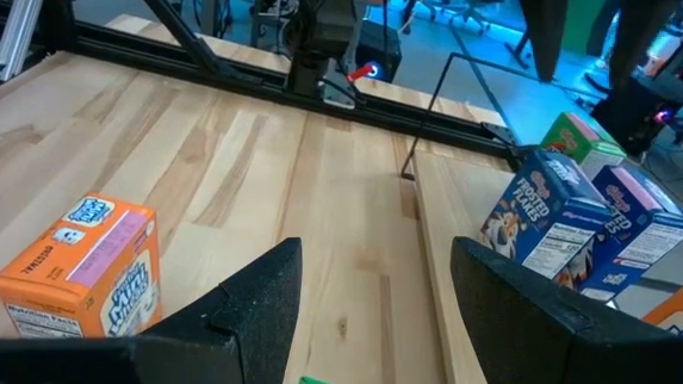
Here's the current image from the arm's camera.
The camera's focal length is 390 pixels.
Determine whether a 6 in forward translation of the gripper moves the fingertips beyond the point level with the green box at <578, 138>.
No
Is the blue box at <650, 224> inside the sphere of radius 20 in centered on the gripper fingertips?
Yes
The green box at <578, 138> doesn't move. Which direction in the frame, up or down, does the blue box at <650, 224> have to travel to reach it?
up
Is the green box at <578, 138> to the right of the fingers?
Yes
